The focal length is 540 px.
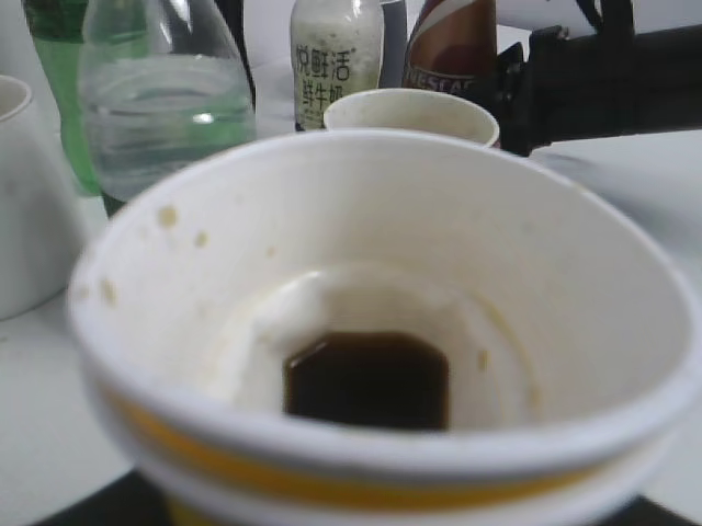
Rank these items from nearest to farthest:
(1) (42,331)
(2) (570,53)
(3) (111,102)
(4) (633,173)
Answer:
(3) (111,102) → (1) (42,331) → (2) (570,53) → (4) (633,173)

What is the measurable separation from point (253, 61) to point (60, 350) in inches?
14.75

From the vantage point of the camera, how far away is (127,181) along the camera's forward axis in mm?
189

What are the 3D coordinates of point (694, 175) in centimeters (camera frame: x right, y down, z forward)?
(23.0, -4.6, 36.4)

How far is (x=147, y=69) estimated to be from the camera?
0.573 feet

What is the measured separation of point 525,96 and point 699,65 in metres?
0.078

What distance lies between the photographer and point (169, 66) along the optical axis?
0.577 feet

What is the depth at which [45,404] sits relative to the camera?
202 mm

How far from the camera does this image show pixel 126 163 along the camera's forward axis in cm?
18.5

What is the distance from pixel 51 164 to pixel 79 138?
0.237 feet

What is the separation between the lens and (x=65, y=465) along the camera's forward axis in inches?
7.19

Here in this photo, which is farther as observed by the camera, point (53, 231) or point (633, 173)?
point (633, 173)

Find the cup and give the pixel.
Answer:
(330, 220)

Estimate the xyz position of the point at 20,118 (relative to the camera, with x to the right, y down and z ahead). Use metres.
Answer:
(-0.138, -0.053, 0.228)

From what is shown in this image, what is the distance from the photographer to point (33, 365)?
21.7 cm

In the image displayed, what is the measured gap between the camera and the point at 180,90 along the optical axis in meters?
0.178

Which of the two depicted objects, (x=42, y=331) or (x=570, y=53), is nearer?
(x=42, y=331)

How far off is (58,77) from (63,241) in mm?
100
